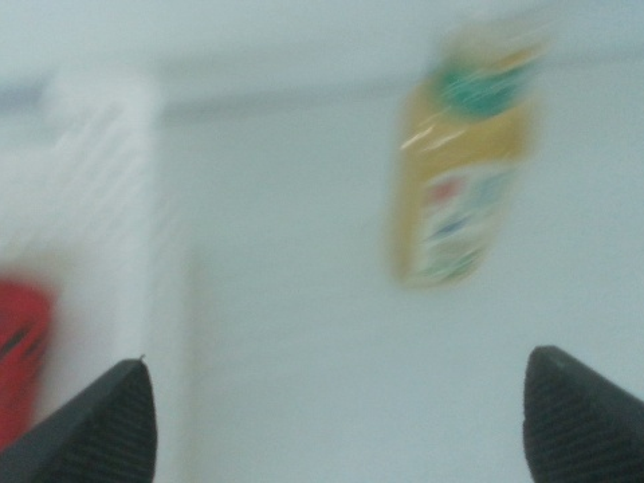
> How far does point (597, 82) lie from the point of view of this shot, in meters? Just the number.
0.493
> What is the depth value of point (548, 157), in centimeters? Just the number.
45.9
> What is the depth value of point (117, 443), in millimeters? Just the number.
98
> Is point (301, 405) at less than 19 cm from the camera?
no
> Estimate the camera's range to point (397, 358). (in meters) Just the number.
0.387
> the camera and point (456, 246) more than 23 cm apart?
yes
